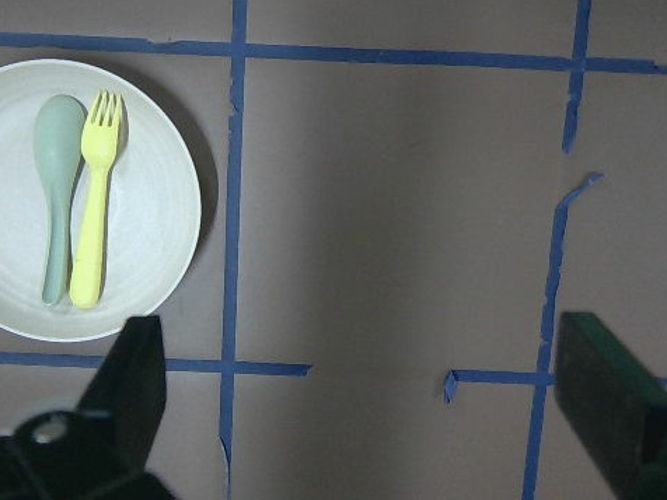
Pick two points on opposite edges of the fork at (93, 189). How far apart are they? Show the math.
Real size ≈ 15.5 cm
Opposite edges: (80, 307), (105, 91)
Size in pixels = √((105 - 80)² + (307 - 91)²) = 217 px
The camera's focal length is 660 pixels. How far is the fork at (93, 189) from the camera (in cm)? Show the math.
Depth = focal length × real size / size in pixels = 660 × 15.5 / 217 = 47.1 cm
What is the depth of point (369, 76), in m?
0.461
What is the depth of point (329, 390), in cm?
49.8
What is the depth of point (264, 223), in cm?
47.9
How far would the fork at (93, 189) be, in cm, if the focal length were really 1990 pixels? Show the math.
Depth = focal length × real size / size in pixels = 1990 × 15.5 / 217 = 142.1 cm
